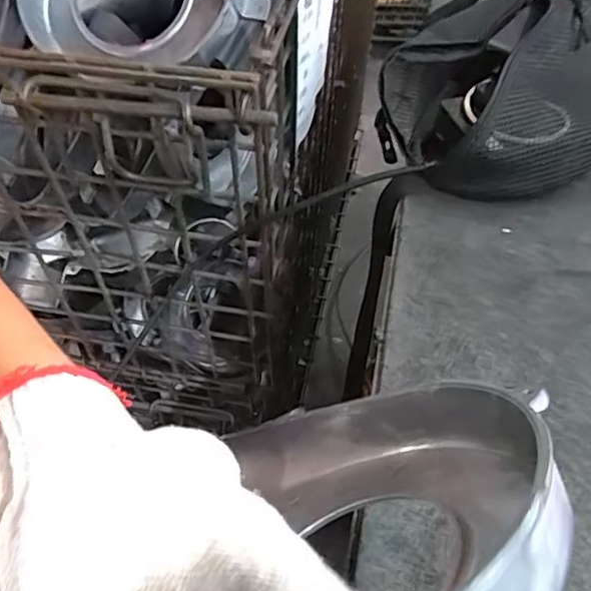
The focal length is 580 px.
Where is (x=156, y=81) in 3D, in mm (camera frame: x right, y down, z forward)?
(-88, -135, 376)

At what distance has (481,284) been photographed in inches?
15.49

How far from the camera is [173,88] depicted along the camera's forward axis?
38.1 cm

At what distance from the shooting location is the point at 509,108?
16.87 inches

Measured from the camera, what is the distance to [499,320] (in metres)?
0.374

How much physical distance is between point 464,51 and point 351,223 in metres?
0.868

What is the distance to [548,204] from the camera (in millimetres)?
439

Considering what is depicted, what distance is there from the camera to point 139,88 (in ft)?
1.250

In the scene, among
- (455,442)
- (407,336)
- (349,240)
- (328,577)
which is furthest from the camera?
(349,240)

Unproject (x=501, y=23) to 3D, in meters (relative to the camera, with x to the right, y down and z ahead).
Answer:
(0.168, -0.222, 0.482)

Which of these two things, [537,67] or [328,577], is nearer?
[328,577]

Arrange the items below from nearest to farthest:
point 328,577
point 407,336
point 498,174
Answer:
point 328,577
point 407,336
point 498,174

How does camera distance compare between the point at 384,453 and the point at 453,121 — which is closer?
the point at 384,453

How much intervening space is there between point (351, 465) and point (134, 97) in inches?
10.71

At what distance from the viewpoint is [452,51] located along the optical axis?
0.472m

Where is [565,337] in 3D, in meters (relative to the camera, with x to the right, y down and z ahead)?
(0.172, 0.027, 0.367)

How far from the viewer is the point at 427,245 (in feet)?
1.341

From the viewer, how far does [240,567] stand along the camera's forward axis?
145 millimetres

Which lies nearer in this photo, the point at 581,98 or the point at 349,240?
the point at 581,98

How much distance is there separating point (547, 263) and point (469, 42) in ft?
0.668

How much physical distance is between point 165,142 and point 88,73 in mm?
65

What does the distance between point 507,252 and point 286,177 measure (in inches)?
9.67

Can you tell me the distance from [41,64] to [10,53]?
2.1 cm
